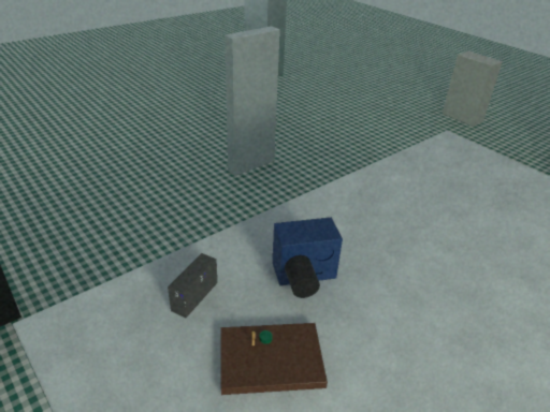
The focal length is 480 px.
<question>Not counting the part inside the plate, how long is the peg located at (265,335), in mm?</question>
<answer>7</answer>
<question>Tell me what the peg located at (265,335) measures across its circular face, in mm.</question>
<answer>18</answer>
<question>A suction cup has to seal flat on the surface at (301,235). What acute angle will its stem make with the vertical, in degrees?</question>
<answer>0</answer>
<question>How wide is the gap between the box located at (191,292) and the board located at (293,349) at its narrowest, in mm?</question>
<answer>60</answer>
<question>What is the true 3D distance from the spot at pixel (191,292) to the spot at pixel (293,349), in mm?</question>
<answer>171</answer>
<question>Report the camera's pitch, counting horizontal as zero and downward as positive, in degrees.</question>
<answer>36</answer>
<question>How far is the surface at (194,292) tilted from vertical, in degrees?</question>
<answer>0</answer>
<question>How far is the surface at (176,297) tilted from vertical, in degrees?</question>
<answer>1</answer>
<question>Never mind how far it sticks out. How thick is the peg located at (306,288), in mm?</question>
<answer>43</answer>
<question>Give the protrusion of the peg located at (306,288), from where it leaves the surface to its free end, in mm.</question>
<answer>51</answer>
